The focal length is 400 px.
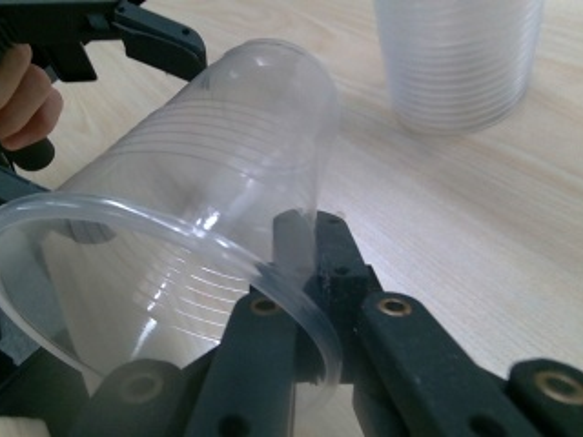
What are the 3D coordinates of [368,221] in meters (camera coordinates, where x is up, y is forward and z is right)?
(-0.001, 0.195, 0.037)

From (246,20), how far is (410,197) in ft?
0.800

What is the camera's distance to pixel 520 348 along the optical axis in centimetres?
14.6

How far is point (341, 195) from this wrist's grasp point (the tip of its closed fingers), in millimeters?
101

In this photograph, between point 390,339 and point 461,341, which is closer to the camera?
point 390,339

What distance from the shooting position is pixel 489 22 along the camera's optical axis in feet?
0.527

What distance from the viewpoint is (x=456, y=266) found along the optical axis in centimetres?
17.0

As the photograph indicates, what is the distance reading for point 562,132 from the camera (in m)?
0.190

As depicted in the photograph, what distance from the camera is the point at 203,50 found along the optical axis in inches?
6.05

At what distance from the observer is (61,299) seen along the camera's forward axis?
0.341 feet

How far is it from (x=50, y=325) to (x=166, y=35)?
111 mm

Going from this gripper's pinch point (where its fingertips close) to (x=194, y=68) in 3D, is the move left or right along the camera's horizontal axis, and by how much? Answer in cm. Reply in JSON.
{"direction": "left", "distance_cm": 4.3}

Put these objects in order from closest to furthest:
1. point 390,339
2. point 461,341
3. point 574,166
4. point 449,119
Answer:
point 390,339 → point 461,341 → point 574,166 → point 449,119

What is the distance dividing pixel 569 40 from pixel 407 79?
9.9 cm

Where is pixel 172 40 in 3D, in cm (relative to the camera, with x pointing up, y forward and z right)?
(6.9, 15.1, -4.6)

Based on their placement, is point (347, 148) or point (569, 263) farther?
point (347, 148)

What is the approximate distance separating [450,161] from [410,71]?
0.157ft

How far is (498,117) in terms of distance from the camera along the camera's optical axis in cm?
20.1

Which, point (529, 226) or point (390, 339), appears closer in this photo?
point (390, 339)

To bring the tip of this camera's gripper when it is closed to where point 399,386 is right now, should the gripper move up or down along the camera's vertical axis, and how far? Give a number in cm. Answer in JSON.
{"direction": "down", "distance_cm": 1.7}

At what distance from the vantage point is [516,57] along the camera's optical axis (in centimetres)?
18.1

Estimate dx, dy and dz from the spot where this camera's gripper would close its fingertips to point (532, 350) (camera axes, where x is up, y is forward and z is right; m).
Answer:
(-0.041, 0.032, 0.083)

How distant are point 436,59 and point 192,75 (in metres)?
0.107

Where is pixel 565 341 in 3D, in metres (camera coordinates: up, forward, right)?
(-0.043, 0.143, 0.096)

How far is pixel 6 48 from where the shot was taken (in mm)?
149

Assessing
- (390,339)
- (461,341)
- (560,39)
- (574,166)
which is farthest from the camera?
(560,39)
